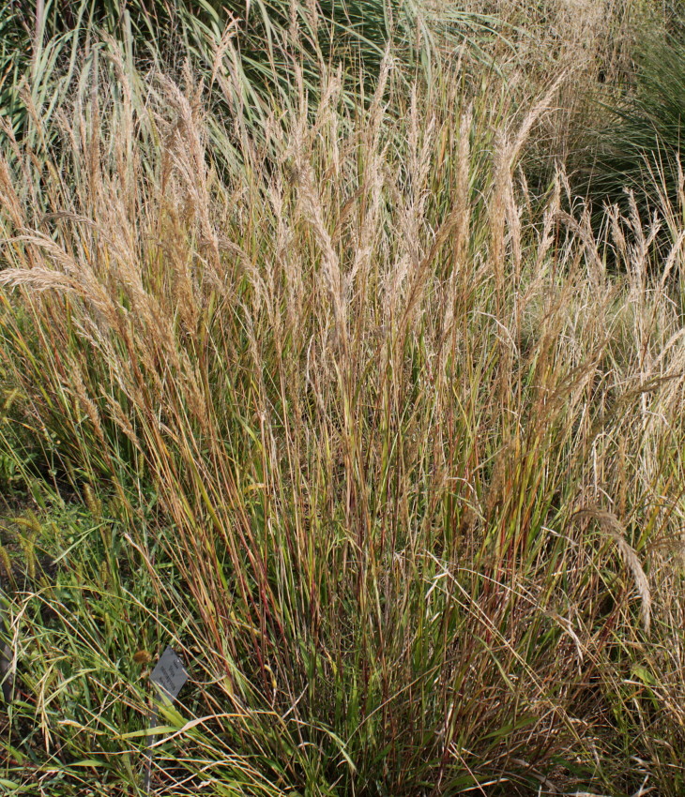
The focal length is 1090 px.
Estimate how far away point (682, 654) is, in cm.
201.4
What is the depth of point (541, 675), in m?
1.992
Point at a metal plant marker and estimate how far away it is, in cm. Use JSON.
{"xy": [167, 692], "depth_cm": 191.8}
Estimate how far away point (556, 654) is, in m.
1.975
